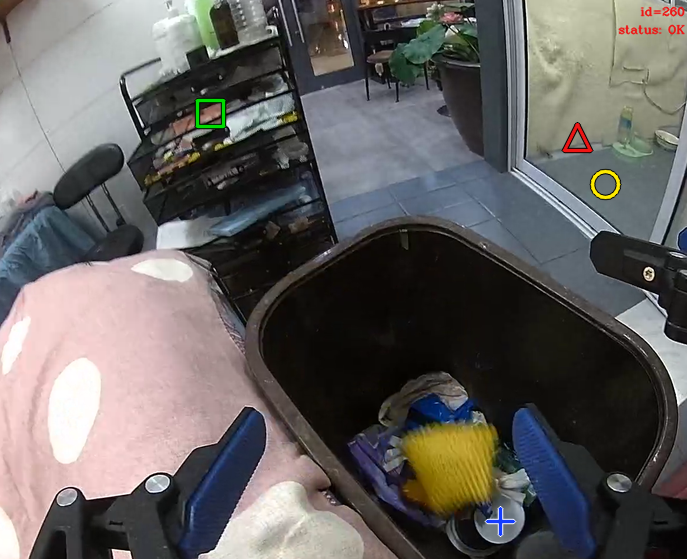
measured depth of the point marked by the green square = 602 millimetres
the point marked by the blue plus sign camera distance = 304 millimetres
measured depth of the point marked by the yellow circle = 1204 millimetres
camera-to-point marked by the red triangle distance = 1390 millimetres
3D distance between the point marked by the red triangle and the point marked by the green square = 1627 millimetres
